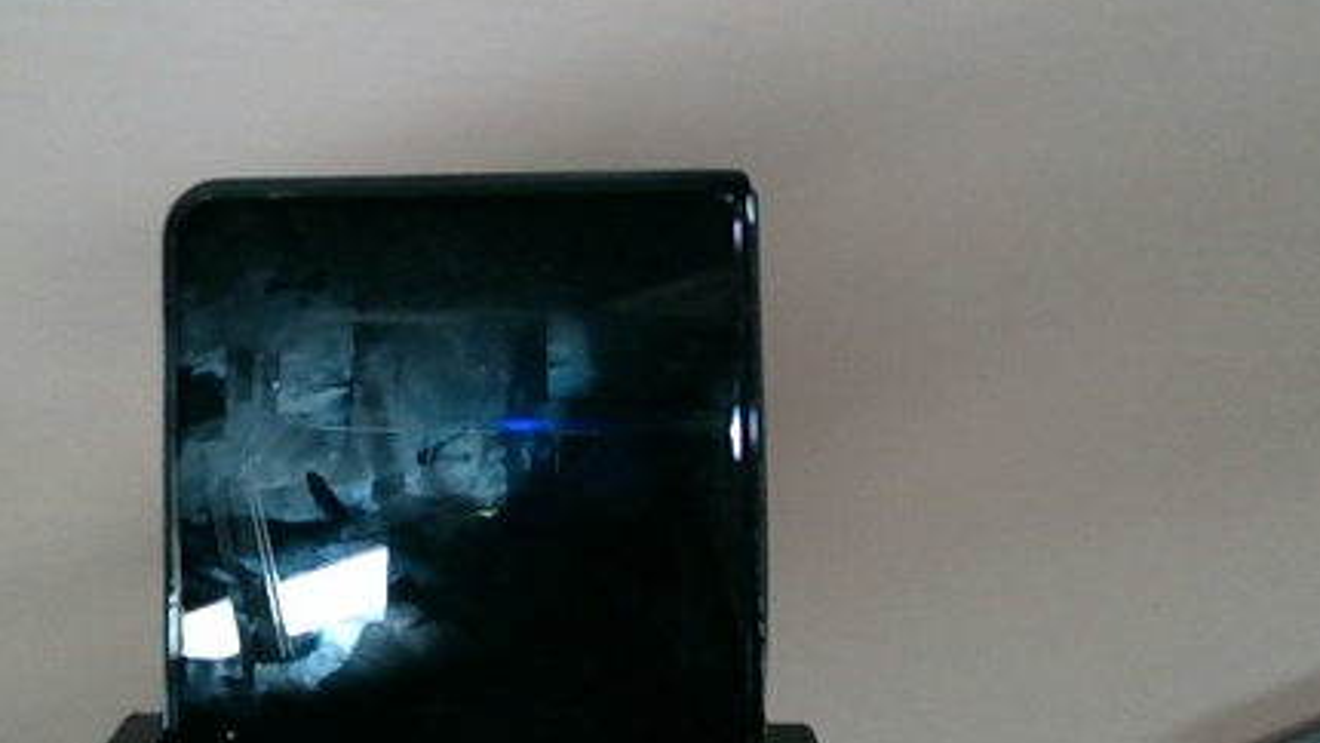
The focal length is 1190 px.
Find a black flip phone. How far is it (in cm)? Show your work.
Position in the image: (468, 483)
Endpoints: (170, 604), (762, 604)
Apparent size = 762 - 170 = 592 px
Real size ~ 6.9 cm
Distance = focal length * real size / apparent size = 1190 * 6.9 / 592 = 13.9 cm
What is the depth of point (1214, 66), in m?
0.323
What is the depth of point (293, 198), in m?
0.141
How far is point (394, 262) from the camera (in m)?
0.139
